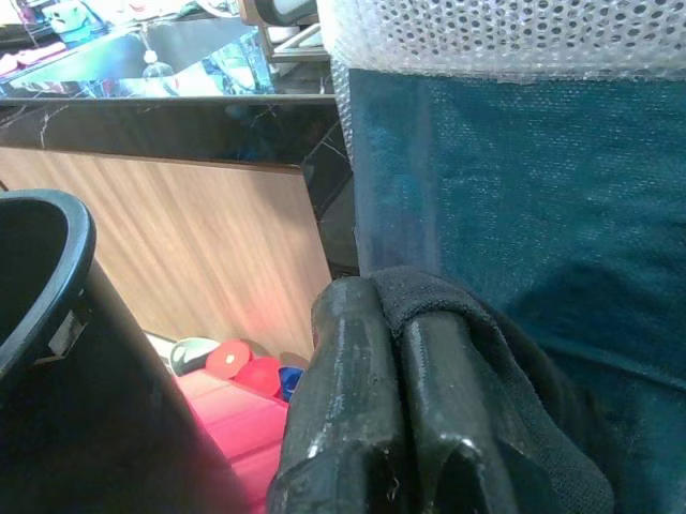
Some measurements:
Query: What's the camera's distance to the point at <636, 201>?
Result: approx. 0.267 metres
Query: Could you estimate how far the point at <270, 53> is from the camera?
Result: approx. 0.556 metres
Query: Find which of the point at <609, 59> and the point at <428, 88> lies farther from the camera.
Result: the point at <428, 88>
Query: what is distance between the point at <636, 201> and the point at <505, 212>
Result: approx. 0.082 metres
